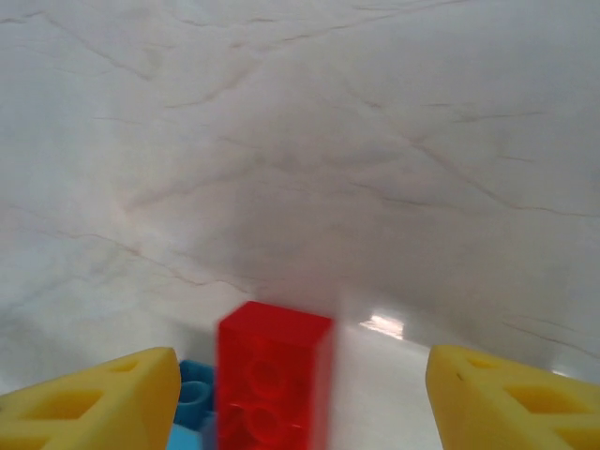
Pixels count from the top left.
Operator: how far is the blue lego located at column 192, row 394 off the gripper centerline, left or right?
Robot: Looks like 3.8cm left.
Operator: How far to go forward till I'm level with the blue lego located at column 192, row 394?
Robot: 2.2cm in the pointing direction.
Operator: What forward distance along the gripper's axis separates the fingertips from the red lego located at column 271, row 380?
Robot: That'd be 0.9cm.
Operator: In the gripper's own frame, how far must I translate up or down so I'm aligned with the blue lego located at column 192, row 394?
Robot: Move 3.9cm down.
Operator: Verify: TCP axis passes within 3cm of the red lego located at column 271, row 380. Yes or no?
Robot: Yes.
